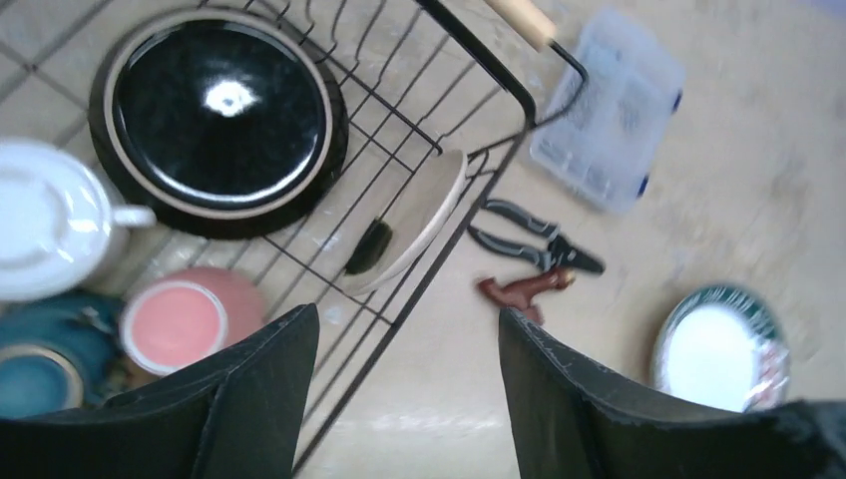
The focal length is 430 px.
If you guide a person sharing the camera's view toward the white cup by clock directions, with 12 straight ahead, is it closer to 3 o'clock or 9 o'clock?
9 o'clock
If the left half of the photo were blacked out, could you still see the white cup?
no
